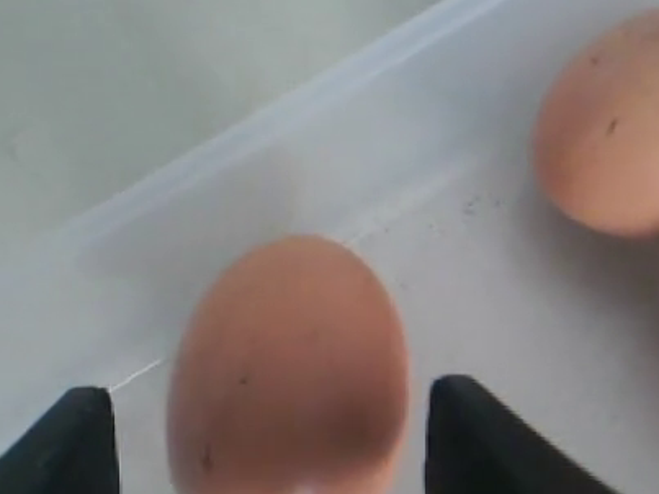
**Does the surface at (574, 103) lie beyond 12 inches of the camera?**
No

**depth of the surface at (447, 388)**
11.4 centimetres

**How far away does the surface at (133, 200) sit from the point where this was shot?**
19.4 centimetres

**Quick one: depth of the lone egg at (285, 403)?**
12.2 centimetres

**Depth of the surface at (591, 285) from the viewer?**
18.0 centimetres

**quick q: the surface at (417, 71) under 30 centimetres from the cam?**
Yes

